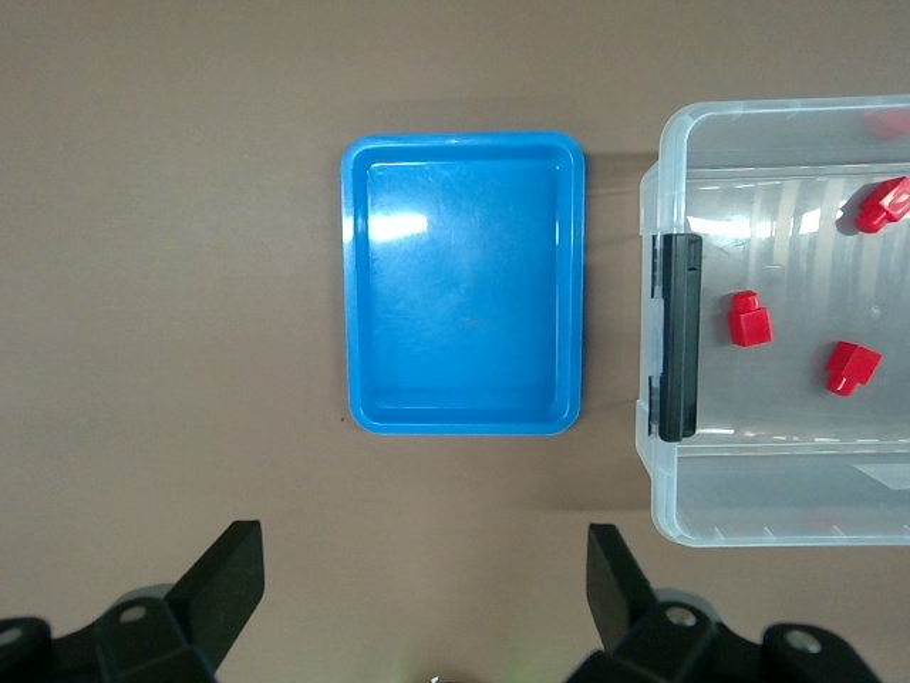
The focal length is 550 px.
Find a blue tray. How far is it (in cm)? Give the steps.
Location: (462, 221)
Edges: (462, 134), (462, 433)
Size in pixels = 433 - 134 = 299 px
Real size ≈ 33.4 cm
Depth = focal length * real size / size in pixels = 550 * 33.4 / 299 = 61.4 cm
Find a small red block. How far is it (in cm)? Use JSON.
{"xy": [886, 205], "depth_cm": 57.2}
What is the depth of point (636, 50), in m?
0.60
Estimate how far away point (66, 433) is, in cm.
69.0
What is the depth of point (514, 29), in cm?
60.1
